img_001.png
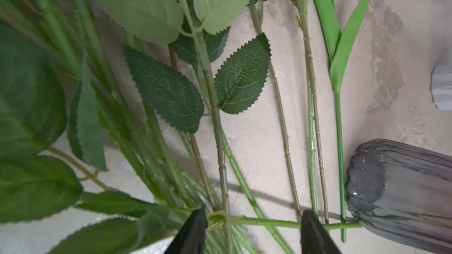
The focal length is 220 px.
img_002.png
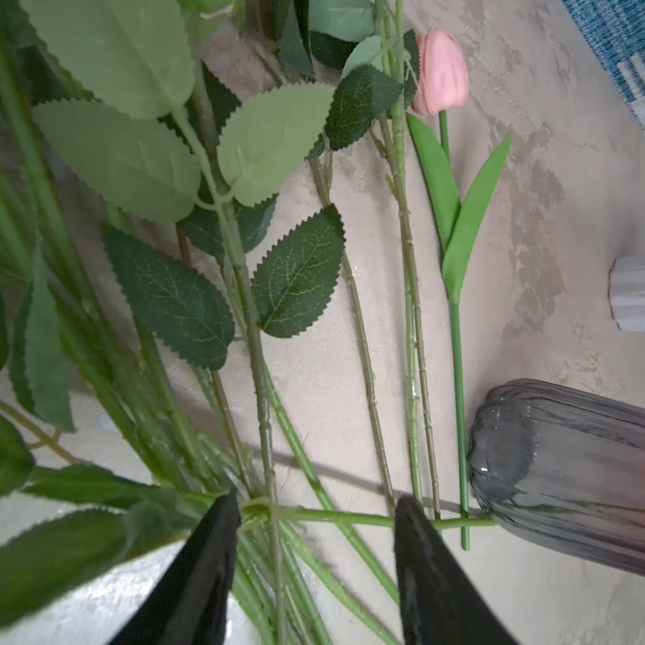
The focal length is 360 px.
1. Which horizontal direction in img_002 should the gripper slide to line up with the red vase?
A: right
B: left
A
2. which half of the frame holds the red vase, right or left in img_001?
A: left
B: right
B
